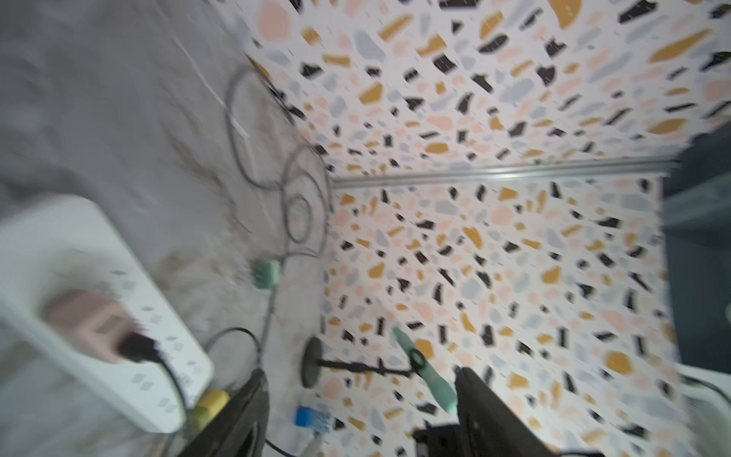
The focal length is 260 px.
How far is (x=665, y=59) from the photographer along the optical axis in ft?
1.428

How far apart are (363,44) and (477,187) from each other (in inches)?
21.33

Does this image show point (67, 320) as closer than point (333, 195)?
Yes

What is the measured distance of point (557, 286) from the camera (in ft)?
2.402

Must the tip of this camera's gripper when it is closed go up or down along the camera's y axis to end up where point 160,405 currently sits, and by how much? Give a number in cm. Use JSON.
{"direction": "down", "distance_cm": 10.2}

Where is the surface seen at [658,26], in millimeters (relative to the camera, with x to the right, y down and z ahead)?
(446, -299, 387)

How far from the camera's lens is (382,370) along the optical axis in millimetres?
648

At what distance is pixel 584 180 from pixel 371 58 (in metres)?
0.715

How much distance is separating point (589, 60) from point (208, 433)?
2.171 feet

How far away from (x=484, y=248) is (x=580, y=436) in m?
0.509

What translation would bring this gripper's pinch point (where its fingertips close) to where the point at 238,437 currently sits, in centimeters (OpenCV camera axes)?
(-3.4, 0.1, -2.4)

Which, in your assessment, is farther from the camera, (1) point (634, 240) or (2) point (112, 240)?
(1) point (634, 240)

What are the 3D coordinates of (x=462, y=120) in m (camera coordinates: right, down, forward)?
(0.235, -0.252, 0.591)

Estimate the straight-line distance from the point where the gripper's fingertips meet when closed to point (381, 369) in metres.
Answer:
0.612

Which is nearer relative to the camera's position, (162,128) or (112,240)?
(112,240)

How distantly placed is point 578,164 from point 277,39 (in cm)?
82.5

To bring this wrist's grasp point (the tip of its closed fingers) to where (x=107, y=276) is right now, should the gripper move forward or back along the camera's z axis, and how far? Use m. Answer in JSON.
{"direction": "forward", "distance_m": 0.114}

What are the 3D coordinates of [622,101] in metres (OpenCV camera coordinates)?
(0.531, -0.261, 0.522)

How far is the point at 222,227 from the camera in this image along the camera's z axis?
367mm

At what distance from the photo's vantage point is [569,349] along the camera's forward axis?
707 millimetres

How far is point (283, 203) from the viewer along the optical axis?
530mm

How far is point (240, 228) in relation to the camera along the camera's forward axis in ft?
1.328

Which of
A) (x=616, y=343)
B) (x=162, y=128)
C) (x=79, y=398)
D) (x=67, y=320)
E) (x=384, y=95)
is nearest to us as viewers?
(x=67, y=320)

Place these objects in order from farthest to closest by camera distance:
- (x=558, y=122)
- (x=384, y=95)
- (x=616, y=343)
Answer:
1. (x=616, y=343)
2. (x=558, y=122)
3. (x=384, y=95)

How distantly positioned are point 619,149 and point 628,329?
17.77 inches

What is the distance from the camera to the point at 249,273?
0.428m

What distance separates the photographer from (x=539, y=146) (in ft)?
2.197
